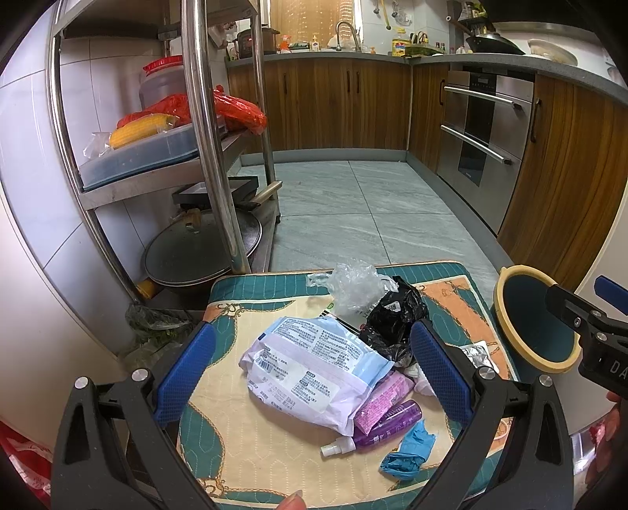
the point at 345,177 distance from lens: 138 cm.
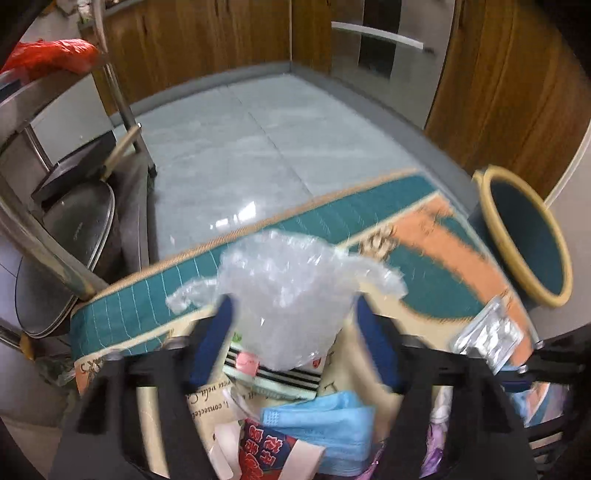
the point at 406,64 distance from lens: 50 cm.
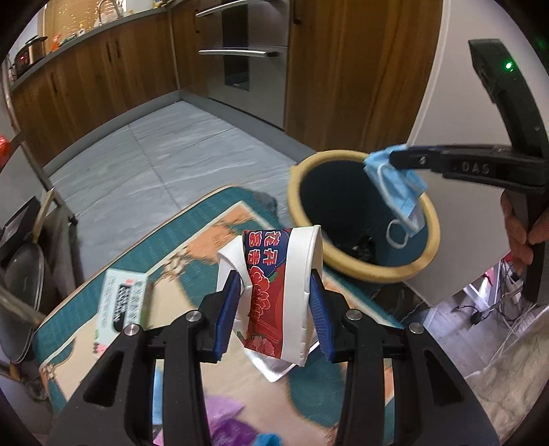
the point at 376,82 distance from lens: 36 cm.
